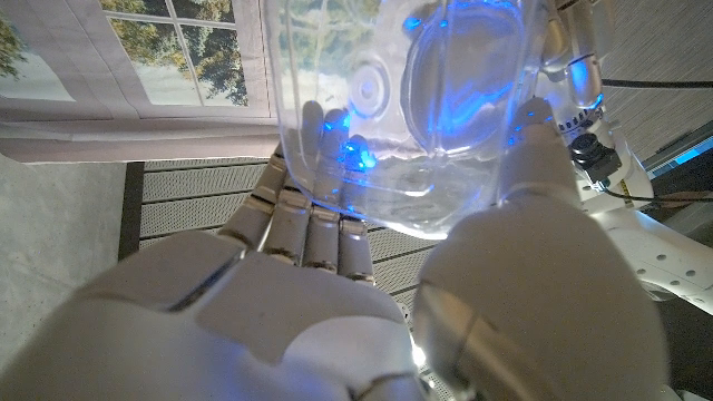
the point at 204,208 distance to camera: 1.4 m
camera-to-point at 123,186 distance: 1.3 m
far object the point at 231,149 vs the point at 125,224: The point at 125,224
depth at the point at 398,247: 1.5 m
Euclidean distance the point at 398,247 to the point at 125,224: 1.4 m
distance the point at 231,149 to the point at 204,208: 0.8 m
the point at 123,186 → the point at 64,283 length: 0.6 m
depth at the point at 645,74: 1.3 m
